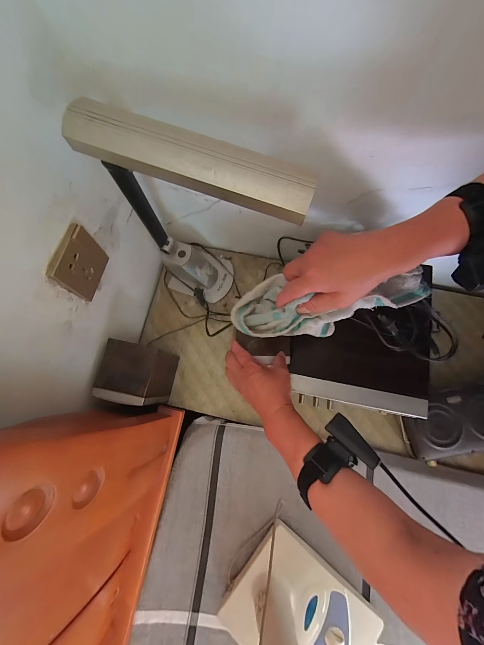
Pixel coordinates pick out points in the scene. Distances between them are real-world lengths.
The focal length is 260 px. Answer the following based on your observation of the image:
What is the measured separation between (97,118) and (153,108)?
0.111m

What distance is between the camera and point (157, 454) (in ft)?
1.463

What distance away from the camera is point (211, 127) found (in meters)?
0.353

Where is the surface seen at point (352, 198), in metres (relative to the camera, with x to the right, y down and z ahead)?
(0.184, -0.207, 0.431)

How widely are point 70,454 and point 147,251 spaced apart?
38.9 cm

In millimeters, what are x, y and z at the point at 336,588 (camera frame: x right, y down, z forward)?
(153, 432, 419)

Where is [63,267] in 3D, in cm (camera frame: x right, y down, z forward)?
(-24.6, -7.6, 35.6)

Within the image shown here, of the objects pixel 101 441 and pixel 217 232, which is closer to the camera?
pixel 101 441

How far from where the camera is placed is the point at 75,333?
40.8 centimetres

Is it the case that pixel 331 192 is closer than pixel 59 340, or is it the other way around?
pixel 59 340

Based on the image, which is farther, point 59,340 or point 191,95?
point 59,340

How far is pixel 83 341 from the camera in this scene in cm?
42.2

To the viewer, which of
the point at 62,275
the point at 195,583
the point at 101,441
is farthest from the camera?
the point at 195,583

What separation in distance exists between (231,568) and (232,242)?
0.661m

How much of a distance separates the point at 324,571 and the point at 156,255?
25.64 inches

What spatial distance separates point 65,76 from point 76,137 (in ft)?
0.368

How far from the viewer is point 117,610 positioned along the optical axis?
16.54 inches

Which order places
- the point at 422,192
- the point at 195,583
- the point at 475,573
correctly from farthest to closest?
the point at 195,583, the point at 422,192, the point at 475,573

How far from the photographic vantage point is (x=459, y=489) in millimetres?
480

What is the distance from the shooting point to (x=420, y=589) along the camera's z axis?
199mm

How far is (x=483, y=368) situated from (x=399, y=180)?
1.527ft

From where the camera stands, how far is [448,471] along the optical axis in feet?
1.614

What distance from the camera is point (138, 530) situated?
0.448 meters
